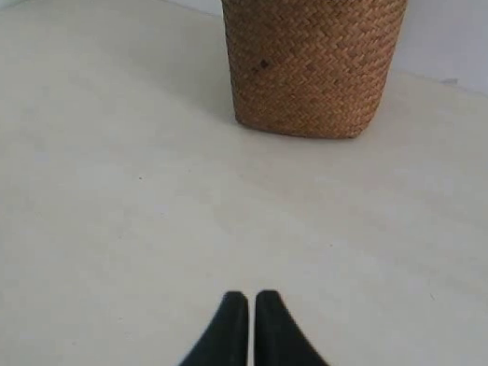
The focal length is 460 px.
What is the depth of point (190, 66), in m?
0.739
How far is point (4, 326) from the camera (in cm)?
40.6
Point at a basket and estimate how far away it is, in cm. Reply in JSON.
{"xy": [310, 62], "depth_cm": 49.9}
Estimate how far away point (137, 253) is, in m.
0.460
